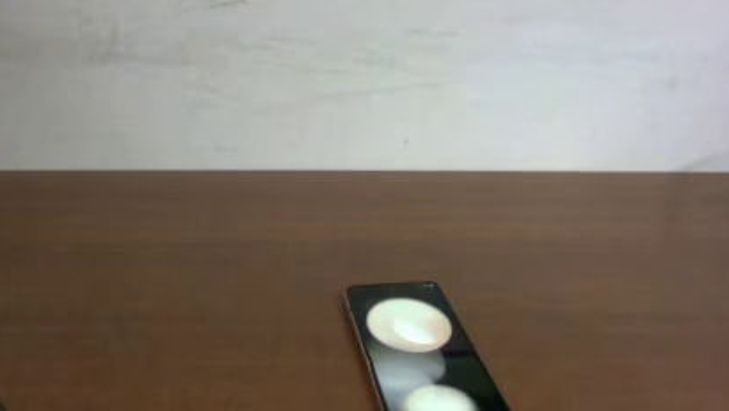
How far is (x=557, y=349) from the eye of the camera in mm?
391

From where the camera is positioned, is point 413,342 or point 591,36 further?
point 591,36

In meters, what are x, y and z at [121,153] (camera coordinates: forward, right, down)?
(0.593, -0.257, -0.055)

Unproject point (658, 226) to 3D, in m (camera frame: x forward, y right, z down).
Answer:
(0.566, 0.270, 0.021)

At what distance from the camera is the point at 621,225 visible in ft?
1.852

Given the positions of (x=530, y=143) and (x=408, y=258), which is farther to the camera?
(x=530, y=143)

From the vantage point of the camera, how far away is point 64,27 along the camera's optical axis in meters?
0.533

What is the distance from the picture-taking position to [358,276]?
45.2 centimetres

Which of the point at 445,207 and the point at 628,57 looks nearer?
the point at 445,207

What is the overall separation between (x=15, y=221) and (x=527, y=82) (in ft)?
1.685

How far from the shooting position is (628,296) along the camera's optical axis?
0.456 meters

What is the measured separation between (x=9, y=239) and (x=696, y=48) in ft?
2.228

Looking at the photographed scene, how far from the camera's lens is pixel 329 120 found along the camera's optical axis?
2.001ft

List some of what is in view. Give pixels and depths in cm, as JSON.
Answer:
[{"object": "white wall", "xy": [296, 34], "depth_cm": 56.8}]

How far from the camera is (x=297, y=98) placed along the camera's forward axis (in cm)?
59.5

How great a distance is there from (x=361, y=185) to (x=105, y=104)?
0.900ft

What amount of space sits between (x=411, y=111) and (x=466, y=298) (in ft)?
0.811

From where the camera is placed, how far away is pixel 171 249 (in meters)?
0.465
